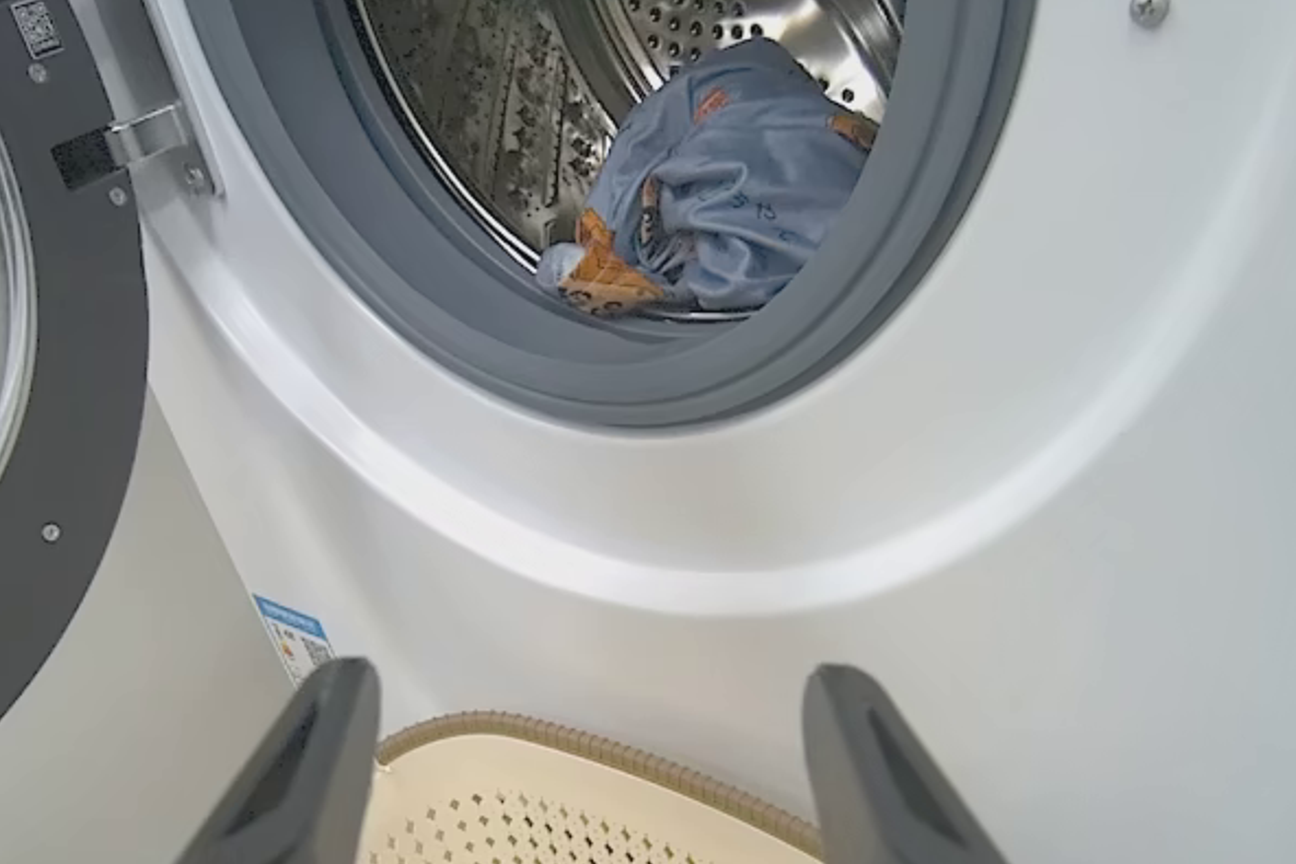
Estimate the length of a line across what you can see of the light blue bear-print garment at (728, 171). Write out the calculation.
Physical size ≈ 12.8 cm
Edges: (648, 306), (794, 62)
Apparent size = sqrt((794 - 648)^2 + (306 - 62)^2) = 284 px
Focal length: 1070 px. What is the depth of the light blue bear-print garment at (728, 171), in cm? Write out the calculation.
Depth = focal length * physical size / apparent size = 1070 * 12.8 / 284 = 48.2 cm
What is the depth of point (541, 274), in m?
0.469
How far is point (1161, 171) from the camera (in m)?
0.255
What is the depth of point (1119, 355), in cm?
27.8
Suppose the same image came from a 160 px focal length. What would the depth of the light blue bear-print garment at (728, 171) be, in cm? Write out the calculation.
Depth = focal length * physical size / apparent size = 160 * 12.8 / 284 = 7.2 cm
